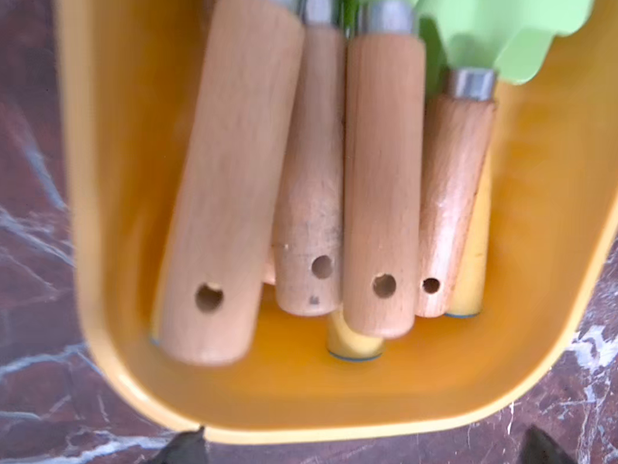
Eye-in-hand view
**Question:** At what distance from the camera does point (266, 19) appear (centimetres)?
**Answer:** 9.4 cm

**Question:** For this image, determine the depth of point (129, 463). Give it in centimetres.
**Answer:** 21.3 cm

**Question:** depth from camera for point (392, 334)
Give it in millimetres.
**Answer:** 122 mm

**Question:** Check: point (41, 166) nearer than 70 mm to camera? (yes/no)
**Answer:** No

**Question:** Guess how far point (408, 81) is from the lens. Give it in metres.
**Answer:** 0.106 m

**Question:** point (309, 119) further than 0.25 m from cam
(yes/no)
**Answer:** No

